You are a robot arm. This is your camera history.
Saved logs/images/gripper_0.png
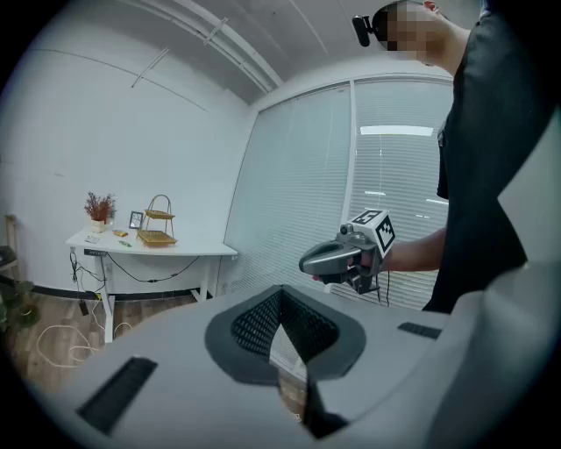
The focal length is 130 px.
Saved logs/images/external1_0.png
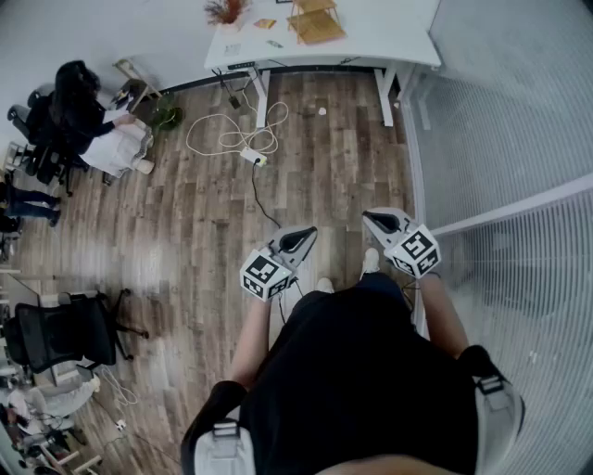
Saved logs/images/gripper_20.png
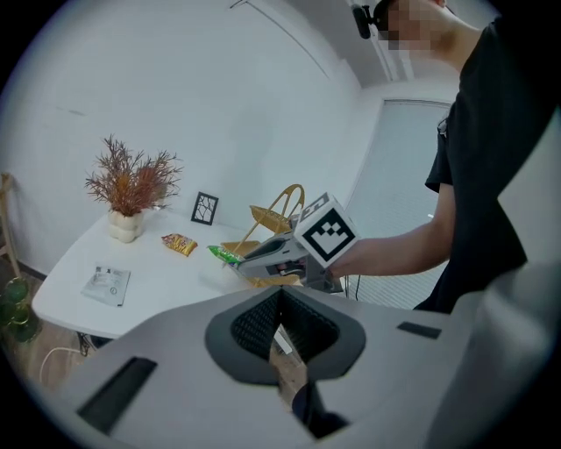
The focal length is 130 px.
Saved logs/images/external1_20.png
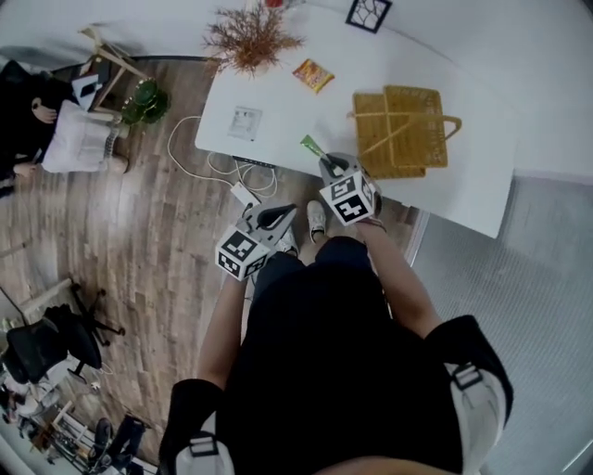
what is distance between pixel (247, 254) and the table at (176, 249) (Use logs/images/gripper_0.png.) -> approx. 556 millimeters
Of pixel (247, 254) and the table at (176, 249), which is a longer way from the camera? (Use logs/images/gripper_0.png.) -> pixel (247, 254)
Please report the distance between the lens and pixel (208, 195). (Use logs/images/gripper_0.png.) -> approx. 1256 millimeters
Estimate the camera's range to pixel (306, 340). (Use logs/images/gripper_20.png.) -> approx. 69 millimeters
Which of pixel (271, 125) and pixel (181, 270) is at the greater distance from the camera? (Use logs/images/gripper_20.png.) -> pixel (271, 125)
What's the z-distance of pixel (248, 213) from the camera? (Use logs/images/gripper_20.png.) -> approx. 781 millimeters
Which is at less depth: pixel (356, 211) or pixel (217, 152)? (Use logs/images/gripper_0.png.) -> pixel (356, 211)
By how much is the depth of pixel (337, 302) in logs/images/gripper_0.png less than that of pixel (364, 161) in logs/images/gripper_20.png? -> 841 millimeters
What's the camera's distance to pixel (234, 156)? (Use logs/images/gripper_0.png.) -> approx. 1398 millimeters
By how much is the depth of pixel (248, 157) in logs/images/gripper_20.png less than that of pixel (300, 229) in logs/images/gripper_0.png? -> 188 millimeters
